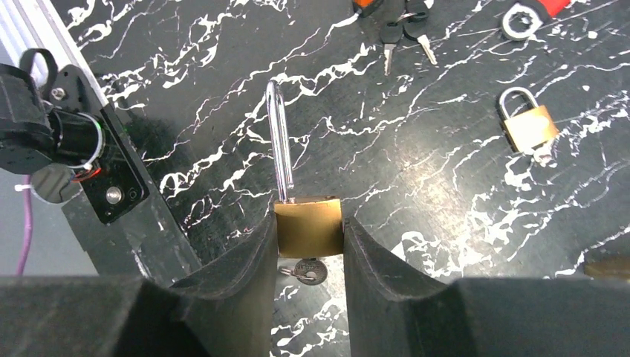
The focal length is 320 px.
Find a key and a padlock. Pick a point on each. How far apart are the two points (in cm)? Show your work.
Key: at (392, 29), depth: about 32.2 cm
Padlock: at (530, 126), depth: about 28.7 cm
Offset in the image plane: about 15.6 cm
Depth offset = 32.2 - 28.7 = 3.5 cm
Straight-line distance = sqrt(offset in the image plane^2 + depth offset^2) = sqrt(15.6^2 + 3.5^2) = 16.0 cm
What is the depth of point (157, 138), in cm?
37.4
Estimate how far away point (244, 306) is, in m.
0.07
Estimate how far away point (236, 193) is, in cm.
35.2
